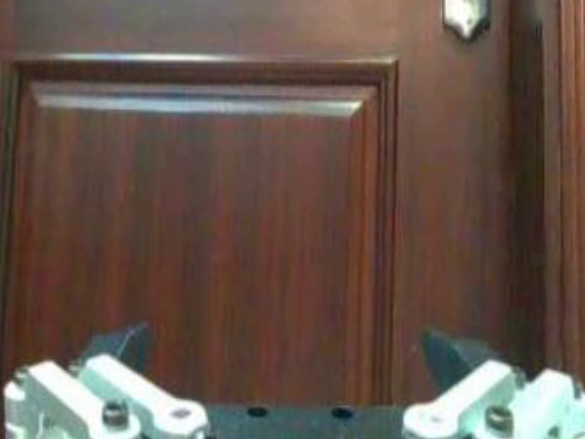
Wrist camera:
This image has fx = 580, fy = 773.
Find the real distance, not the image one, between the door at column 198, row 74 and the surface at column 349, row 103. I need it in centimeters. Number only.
16.6
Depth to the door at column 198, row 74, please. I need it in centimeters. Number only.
61.5
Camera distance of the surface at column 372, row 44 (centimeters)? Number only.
59.9
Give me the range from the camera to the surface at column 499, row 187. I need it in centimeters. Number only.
58.0
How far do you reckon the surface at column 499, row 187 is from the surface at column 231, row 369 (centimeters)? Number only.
30.3
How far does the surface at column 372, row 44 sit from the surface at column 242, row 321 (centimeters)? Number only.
25.6
